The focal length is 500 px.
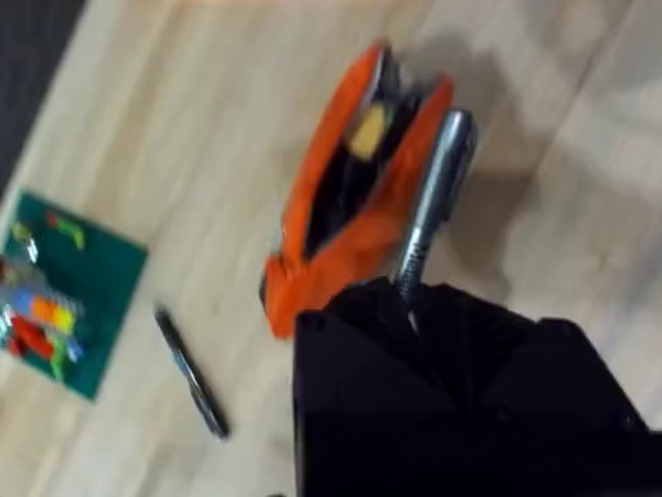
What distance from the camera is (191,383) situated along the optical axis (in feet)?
1.50

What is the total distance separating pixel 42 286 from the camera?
0.42 meters

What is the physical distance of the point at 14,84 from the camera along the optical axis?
148.6 centimetres

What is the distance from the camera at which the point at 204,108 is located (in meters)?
0.47

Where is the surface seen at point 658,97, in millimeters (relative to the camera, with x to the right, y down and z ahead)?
(247, -114, 407)

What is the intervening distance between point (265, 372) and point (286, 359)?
0.02 meters

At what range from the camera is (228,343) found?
0.46 meters

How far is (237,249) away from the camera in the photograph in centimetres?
45.9

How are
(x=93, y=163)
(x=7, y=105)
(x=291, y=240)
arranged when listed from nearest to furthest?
(x=291, y=240) < (x=93, y=163) < (x=7, y=105)

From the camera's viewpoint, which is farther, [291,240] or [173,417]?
[173,417]

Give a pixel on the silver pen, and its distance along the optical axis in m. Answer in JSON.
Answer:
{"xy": [436, 187], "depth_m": 0.202}

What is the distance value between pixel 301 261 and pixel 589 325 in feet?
0.77

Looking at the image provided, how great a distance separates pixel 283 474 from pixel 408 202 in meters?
0.27

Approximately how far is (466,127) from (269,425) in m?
0.34

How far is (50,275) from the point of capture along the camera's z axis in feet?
1.59

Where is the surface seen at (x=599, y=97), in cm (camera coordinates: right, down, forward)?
(20.7, -11.7, 41.3)

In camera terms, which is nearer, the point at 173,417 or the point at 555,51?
the point at 555,51

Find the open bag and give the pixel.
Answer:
(345, 207)

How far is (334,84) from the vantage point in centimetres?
44.6
